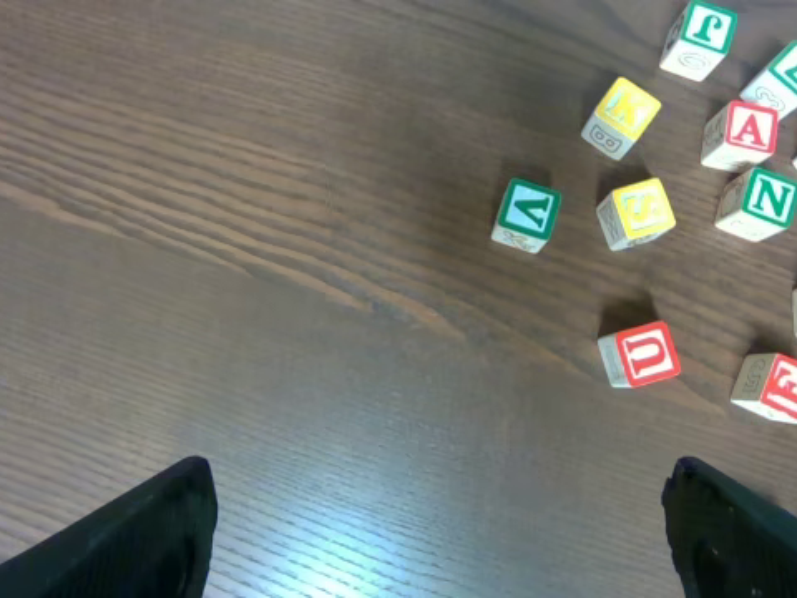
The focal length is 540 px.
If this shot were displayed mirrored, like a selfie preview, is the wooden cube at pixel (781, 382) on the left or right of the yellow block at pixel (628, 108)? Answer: Left
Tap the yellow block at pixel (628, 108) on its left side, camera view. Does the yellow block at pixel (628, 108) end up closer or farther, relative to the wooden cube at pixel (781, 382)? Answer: Closer
